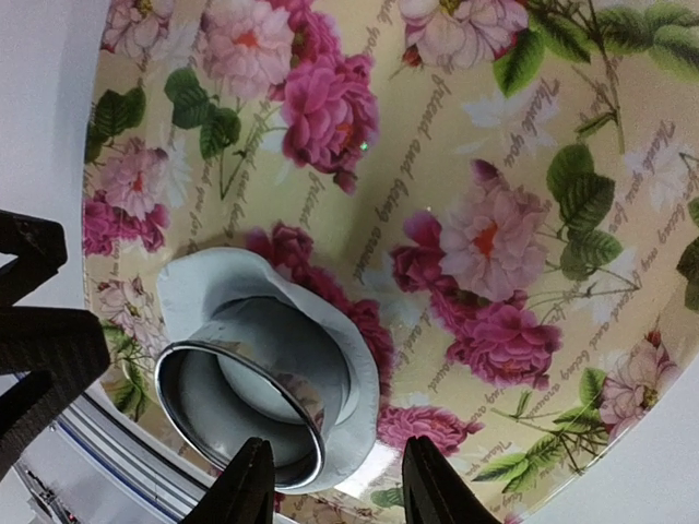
Operator: Distance, point (581,364) to point (14,295)? (in cm) Reply in plain English.
Robot: Close to 17.5cm.
Operator: Distance, point (222,269) to point (357,48)? (in cm) Reply in plain English.
Robot: Close to 7.7cm.
Operator: Distance, point (315,243) to point (421,313)? (in cm) Reply in plain English.
Robot: Close to 3.8cm.
